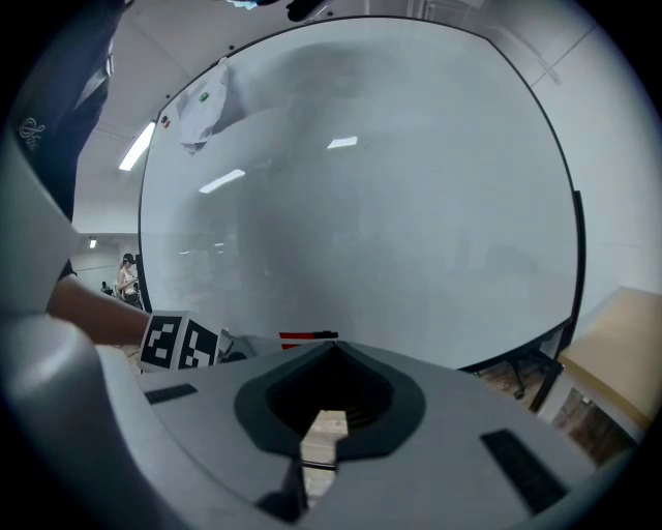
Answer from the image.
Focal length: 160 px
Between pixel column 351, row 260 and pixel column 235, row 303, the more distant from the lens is pixel column 235, row 303.
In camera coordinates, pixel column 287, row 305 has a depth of 0.227 m.
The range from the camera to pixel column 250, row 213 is 0.221 m.
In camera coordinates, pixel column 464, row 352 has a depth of 0.189 m.
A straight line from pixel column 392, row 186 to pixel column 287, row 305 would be 0.224 m long.
